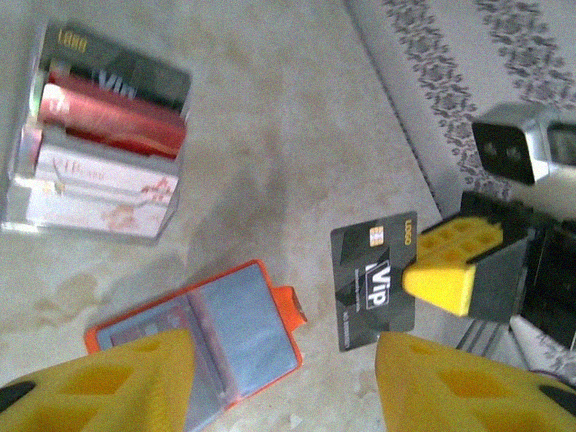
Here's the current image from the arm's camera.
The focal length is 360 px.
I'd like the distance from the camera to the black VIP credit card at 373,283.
20.9 cm
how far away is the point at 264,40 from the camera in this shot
46.9 cm
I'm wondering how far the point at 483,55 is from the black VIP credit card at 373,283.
58.6 cm
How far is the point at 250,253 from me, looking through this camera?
34.5 cm
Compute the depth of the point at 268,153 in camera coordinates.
40.5 cm
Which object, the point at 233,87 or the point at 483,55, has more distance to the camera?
The point at 483,55
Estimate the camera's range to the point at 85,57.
22.8 cm
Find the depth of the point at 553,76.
54.8 cm
